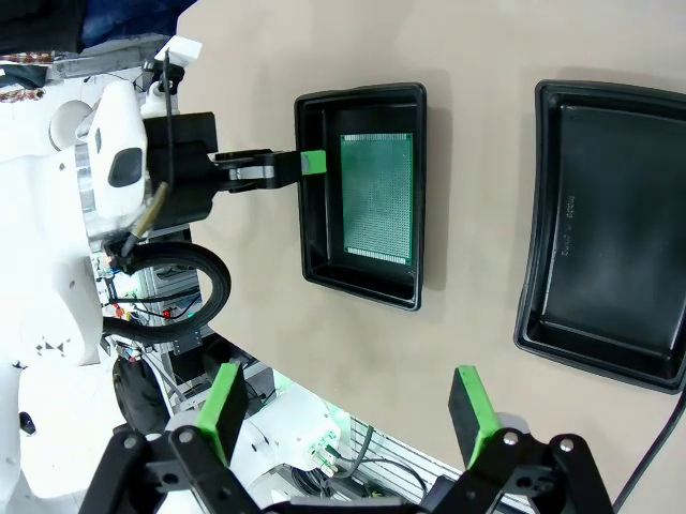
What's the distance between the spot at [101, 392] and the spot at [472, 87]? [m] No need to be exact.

3.11 meters

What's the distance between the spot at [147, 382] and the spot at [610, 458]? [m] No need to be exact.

1.77 meters

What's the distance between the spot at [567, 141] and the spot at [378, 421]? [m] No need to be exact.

0.37 meters

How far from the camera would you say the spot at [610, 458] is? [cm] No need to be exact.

25 centimeters

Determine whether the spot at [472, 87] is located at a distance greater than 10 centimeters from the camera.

yep

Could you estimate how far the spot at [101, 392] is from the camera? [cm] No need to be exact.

243 centimeters

